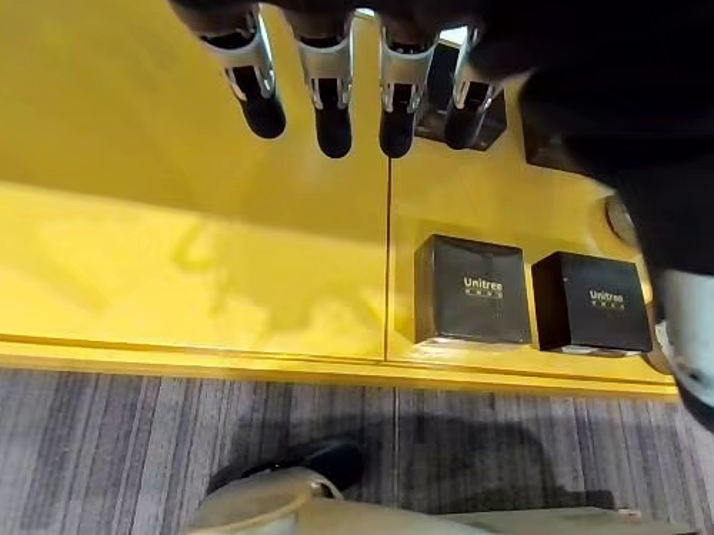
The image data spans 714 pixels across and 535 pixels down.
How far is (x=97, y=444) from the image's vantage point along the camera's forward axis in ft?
1.653

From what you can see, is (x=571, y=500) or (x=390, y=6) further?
(x=571, y=500)

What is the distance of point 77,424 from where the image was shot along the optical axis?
0.505m

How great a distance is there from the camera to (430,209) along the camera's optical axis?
460 mm

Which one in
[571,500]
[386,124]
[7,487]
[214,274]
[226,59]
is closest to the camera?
[226,59]

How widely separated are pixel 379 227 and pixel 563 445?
18.64 inches

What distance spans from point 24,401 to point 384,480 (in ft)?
1.373

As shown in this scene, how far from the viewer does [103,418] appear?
51.2 centimetres

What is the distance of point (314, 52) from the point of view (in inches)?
4.77

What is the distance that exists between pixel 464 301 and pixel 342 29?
31.9 cm

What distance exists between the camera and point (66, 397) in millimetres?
511

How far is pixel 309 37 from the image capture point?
0.108 meters

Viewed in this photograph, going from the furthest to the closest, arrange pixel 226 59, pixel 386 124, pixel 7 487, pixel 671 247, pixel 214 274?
pixel 7 487 > pixel 214 274 > pixel 386 124 > pixel 226 59 > pixel 671 247

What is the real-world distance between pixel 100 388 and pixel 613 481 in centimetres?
70.8

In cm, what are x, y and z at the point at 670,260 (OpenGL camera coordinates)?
(4.9, 0.1, -6.8)

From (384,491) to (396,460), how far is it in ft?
0.129

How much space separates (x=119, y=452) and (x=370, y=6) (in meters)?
0.564

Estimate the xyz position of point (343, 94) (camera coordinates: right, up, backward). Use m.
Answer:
(-0.005, 0.060, -0.155)

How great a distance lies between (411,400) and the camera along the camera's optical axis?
61.3 centimetres

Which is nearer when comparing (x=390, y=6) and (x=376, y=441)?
(x=390, y=6)

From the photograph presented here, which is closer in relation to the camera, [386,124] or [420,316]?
[386,124]

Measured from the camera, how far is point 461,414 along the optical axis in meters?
0.624

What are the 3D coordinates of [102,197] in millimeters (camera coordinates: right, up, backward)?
(-201, 55, -361)
